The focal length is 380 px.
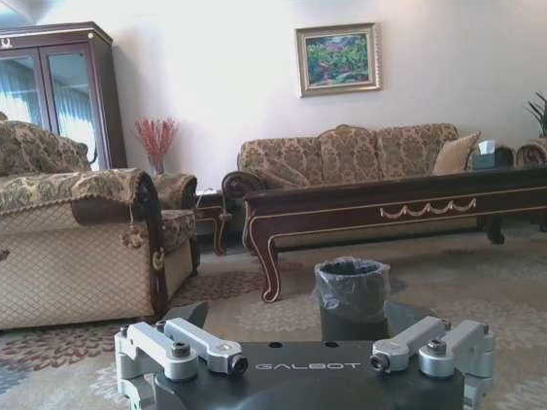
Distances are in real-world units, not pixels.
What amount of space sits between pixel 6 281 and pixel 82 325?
35.3cm

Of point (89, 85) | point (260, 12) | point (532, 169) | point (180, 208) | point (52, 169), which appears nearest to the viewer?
point (532, 169)

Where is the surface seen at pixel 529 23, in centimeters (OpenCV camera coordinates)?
(251.8, -177.9, 379.5)

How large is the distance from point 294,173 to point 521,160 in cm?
170.2

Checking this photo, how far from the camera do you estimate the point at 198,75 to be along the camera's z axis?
377.9 cm

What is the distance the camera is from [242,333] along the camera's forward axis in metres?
1.426

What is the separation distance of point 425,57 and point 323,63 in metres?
1.008

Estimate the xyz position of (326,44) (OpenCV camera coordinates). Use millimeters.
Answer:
(519, -1557, 3769)

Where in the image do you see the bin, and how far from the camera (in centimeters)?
(352, 295), 112.1 centimeters

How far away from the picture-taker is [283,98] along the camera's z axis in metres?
3.802

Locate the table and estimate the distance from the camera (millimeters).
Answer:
(421,201), 1748 millimeters

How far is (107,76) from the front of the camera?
11.708 feet

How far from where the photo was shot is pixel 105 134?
3394 millimetres

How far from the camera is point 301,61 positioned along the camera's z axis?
377.9 cm

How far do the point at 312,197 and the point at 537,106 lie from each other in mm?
3382

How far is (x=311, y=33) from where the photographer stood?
3761 millimetres

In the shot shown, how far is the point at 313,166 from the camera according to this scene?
352.4cm

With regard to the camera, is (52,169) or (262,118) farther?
(262,118)

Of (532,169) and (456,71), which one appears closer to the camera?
(532,169)
